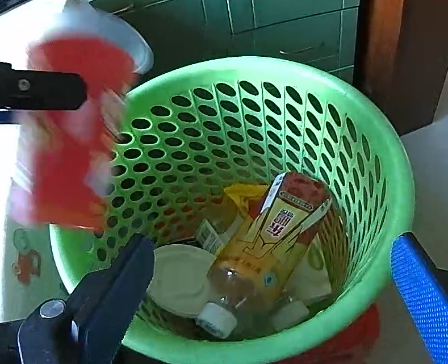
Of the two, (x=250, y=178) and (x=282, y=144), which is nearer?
(x=282, y=144)

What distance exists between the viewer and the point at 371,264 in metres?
0.19

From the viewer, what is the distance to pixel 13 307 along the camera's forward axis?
0.633 feet

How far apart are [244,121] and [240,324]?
205 mm

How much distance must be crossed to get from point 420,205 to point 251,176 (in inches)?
33.64

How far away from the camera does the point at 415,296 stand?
0.294 feet

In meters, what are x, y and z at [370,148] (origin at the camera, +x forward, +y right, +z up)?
(0.258, 0.116, 0.025)

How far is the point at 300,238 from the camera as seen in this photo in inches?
12.36

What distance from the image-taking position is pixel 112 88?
183 mm

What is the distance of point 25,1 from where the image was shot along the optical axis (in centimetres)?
66.8

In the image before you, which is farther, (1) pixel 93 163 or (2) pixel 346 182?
(2) pixel 346 182

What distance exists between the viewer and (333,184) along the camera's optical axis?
13.66 inches

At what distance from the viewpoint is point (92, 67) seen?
6.94 inches

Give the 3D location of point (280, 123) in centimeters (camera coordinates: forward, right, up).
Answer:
(35.4, 5.8, 6.0)

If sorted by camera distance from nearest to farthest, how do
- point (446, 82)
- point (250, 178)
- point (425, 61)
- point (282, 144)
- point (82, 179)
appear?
point (82, 179), point (282, 144), point (250, 178), point (425, 61), point (446, 82)

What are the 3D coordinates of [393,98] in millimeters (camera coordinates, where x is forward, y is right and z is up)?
(1024, 555, 270)

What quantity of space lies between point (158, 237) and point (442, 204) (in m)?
1.00

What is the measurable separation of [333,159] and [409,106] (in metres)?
0.96

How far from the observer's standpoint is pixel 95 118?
0.587 ft

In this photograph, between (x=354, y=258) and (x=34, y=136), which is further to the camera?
(x=354, y=258)

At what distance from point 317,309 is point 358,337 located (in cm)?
7.9

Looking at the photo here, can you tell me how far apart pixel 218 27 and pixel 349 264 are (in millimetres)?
698

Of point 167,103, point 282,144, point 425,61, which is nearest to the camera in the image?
point 167,103
